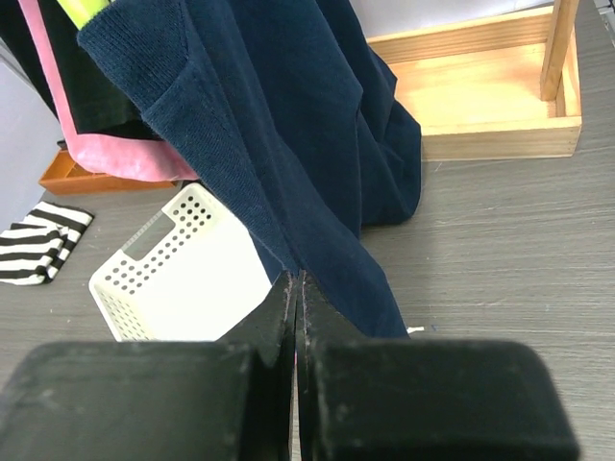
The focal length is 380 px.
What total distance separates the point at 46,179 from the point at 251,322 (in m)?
0.894

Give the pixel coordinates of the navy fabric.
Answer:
(289, 126)

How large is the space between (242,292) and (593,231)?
420mm

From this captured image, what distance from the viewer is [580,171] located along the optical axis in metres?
0.444

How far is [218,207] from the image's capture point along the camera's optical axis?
58.0 cm

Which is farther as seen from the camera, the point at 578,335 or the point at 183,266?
the point at 183,266

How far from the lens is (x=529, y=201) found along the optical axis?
44.8 cm

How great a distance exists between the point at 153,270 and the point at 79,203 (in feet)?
1.136

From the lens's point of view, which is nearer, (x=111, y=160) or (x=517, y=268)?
(x=111, y=160)

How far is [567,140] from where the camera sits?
1.440 ft

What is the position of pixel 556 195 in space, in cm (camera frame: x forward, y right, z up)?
(43.9, 29.9, 4.6)

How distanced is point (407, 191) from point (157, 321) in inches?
15.41

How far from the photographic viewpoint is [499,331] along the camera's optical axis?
38.8 centimetres

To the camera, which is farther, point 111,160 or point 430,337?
point 430,337

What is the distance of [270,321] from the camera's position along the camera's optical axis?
92 mm

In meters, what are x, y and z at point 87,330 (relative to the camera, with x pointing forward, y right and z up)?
(0.592, -0.340, -0.152)

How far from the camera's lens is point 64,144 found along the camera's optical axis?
2.700 ft

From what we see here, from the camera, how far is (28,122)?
0.898 metres
